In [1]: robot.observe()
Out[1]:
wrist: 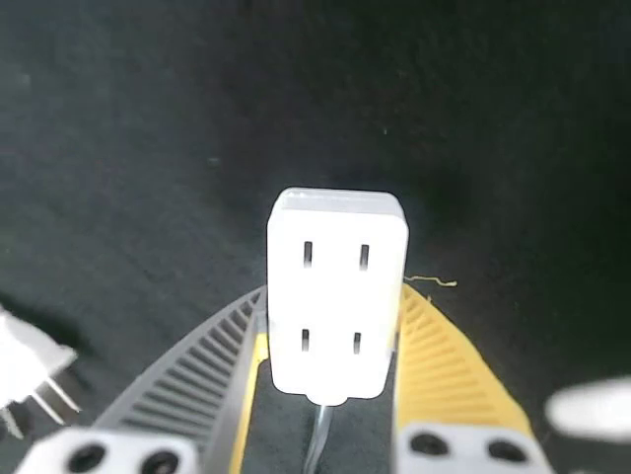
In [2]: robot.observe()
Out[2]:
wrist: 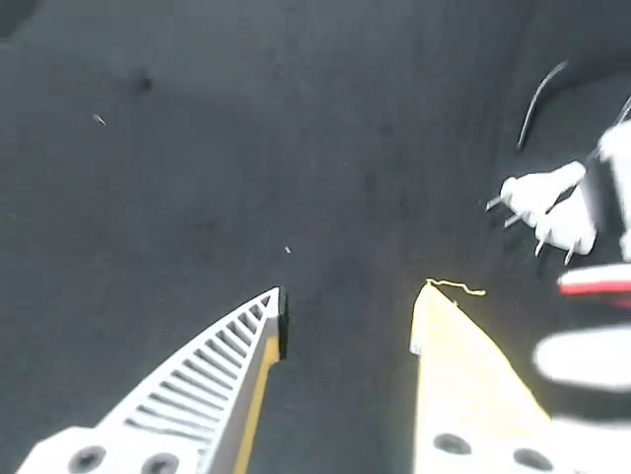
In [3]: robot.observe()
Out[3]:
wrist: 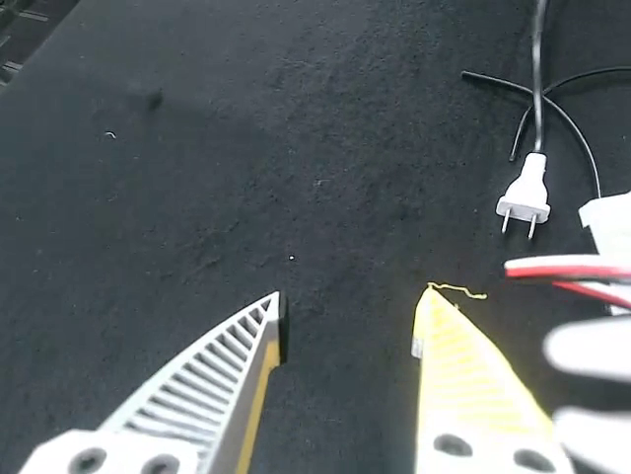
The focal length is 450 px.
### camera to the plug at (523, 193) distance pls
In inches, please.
around 9.1 inches

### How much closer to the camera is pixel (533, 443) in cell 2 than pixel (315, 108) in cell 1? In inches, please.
1.9 inches

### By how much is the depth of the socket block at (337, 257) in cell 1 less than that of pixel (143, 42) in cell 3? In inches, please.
10.0 inches

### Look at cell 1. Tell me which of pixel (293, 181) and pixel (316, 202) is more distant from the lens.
pixel (293, 181)

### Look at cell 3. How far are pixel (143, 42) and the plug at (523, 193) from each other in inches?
around 11.9 inches

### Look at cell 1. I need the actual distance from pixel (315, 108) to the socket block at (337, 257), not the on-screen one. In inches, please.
around 1.7 inches

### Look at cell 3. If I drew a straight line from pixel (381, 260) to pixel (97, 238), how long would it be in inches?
around 7.1 inches

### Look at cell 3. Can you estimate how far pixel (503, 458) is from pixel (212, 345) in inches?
around 2.5 inches

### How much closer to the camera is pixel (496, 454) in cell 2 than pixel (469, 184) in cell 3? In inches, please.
7.0 inches

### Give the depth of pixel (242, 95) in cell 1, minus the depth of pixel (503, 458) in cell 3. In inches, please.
2.0 inches

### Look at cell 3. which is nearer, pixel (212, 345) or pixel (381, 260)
pixel (212, 345)

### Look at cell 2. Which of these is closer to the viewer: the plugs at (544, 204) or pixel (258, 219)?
the plugs at (544, 204)

